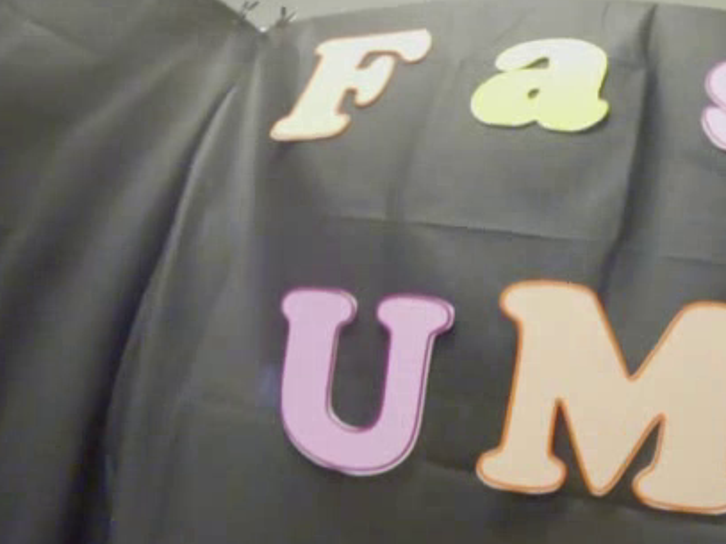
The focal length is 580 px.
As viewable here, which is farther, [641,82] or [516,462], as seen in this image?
[641,82]

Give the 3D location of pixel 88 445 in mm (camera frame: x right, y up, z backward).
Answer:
(-549, -327, -1000)

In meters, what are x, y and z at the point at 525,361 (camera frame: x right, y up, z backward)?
(0.212, -0.132, -0.739)

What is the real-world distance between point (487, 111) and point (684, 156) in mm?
325

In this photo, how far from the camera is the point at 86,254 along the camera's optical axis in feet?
3.442

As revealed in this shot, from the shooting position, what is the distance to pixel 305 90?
1.146 meters

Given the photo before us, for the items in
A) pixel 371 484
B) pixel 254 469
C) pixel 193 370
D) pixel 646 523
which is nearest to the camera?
pixel 646 523

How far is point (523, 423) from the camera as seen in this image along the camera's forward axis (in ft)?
2.332

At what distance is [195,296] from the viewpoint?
106.7cm

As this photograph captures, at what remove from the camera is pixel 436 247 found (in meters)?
0.867

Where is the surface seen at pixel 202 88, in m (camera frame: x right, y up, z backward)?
(-0.385, 0.491, -1.250)

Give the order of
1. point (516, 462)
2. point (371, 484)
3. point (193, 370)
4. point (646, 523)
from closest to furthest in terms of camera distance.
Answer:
point (646, 523) < point (516, 462) < point (371, 484) < point (193, 370)

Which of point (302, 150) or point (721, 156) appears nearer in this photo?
point (721, 156)

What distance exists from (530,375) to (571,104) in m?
0.502

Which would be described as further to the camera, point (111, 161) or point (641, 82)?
point (111, 161)

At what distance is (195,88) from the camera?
124.1 cm

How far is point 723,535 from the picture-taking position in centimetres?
54.1

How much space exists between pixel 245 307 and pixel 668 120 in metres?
0.754

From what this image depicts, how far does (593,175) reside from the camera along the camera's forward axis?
2.614 ft

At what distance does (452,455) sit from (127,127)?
97.8 cm

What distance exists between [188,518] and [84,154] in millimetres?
805

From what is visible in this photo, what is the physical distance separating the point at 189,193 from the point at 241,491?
26.34 inches

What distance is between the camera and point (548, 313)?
748 mm
